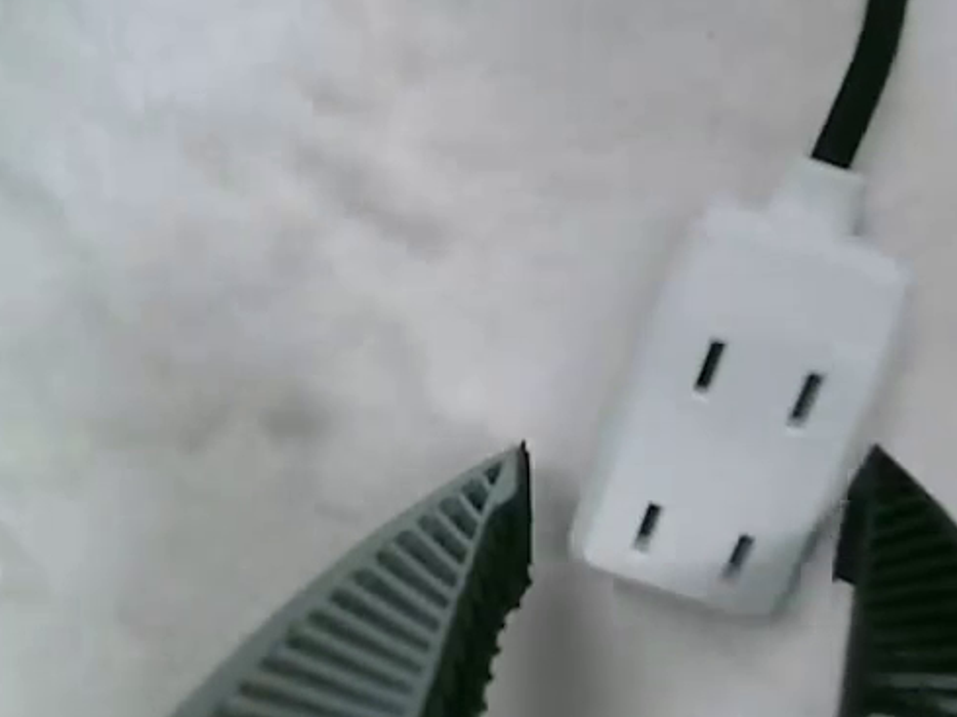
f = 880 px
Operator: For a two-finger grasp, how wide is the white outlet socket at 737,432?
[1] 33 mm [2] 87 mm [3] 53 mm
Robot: [1]
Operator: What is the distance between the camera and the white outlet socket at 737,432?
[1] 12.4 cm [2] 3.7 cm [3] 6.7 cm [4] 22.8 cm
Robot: [1]
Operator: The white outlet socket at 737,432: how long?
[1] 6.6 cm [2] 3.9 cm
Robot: [1]
